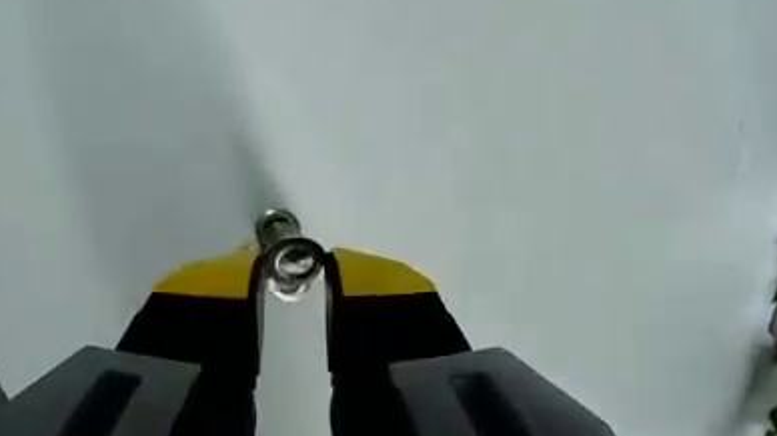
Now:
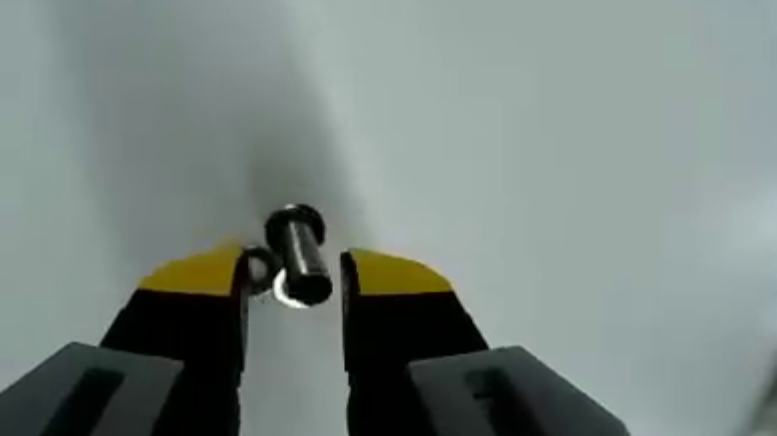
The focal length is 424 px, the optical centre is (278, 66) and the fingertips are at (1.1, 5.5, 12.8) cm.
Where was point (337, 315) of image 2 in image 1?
[320, 314]
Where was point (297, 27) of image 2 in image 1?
[283, 76]
